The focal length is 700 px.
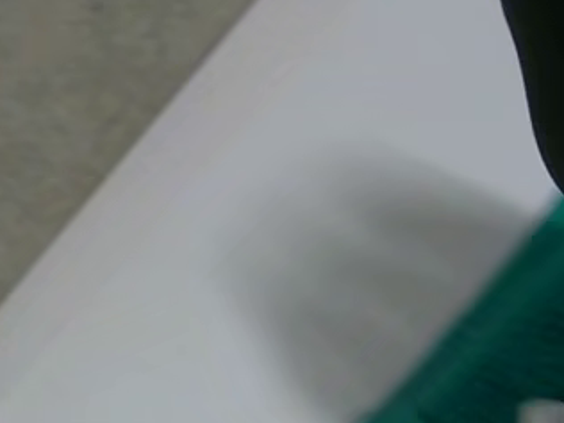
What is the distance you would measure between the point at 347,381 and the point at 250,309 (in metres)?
0.077

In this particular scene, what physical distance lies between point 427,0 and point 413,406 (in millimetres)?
232

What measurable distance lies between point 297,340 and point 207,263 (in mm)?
101

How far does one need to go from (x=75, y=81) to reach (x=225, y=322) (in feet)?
1.075

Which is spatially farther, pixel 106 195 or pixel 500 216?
pixel 106 195

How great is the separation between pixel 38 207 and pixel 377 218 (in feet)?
1.297

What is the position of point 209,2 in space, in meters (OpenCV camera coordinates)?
(-0.062, -0.178, 0.584)

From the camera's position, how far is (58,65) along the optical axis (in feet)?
1.826

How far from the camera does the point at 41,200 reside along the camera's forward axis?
0.591 m

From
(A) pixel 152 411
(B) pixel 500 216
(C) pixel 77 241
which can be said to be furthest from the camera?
(C) pixel 77 241

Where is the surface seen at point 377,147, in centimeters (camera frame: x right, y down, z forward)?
(4.1, -2.9, 31.6)

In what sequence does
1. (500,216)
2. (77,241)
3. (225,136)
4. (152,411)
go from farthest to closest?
(77,241), (225,136), (152,411), (500,216)

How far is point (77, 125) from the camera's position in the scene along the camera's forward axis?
580mm

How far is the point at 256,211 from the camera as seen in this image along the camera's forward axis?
1.183ft

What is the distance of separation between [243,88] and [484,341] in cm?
31.6

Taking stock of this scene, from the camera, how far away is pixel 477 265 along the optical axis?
236mm

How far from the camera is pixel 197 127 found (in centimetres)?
50.5

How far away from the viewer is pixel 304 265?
0.303 m

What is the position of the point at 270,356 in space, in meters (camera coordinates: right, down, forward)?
(-0.005, 0.056, 0.282)

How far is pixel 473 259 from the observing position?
239 millimetres

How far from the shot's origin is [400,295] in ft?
0.827

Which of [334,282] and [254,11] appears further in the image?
[254,11]

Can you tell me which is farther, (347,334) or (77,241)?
(77,241)
